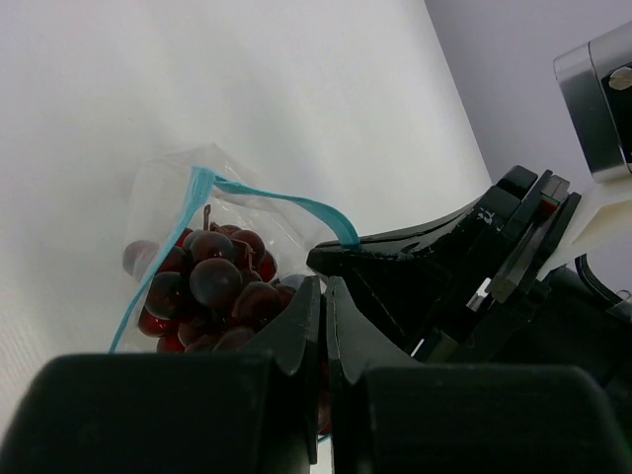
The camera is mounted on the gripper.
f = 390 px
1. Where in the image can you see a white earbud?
white earbud not found
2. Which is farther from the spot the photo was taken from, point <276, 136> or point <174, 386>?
point <276, 136>
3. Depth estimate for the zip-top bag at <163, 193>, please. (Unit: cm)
26.8 cm
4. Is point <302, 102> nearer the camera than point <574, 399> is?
nope
